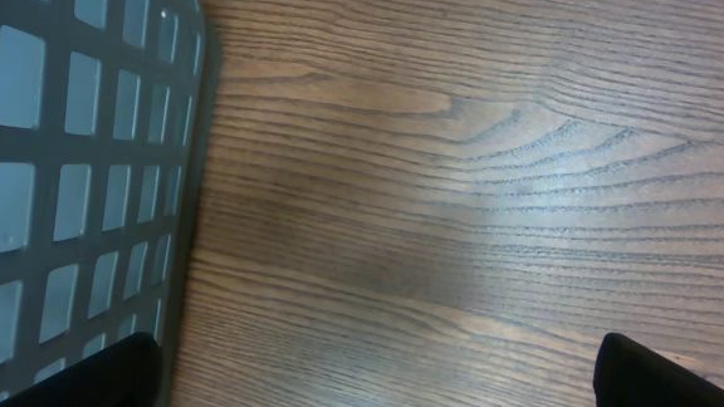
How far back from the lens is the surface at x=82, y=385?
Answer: Depth: 7.0 centimeters.
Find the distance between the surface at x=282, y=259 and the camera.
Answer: The depth is 25.8 centimeters.
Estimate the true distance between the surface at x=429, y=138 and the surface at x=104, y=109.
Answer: Somewhere around 16.0 centimeters.
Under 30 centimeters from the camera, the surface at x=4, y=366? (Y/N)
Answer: Y
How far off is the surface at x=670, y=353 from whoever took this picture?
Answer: Estimated at 22.6 centimeters.
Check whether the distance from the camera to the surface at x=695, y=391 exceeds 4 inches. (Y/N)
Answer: N
